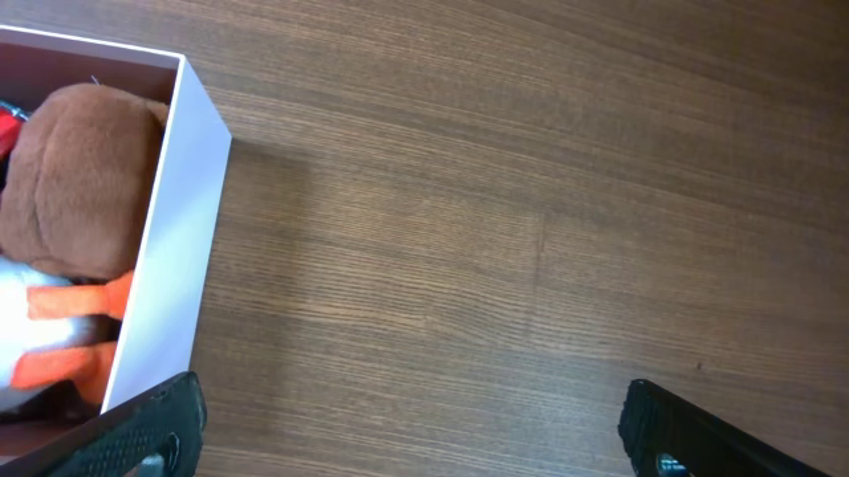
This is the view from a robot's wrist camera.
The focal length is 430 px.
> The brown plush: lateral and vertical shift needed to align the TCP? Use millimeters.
left: 162 mm, up: 5 mm
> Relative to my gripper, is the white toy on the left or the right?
left
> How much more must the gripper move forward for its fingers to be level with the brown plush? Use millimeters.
~115 mm
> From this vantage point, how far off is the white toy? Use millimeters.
~200 mm
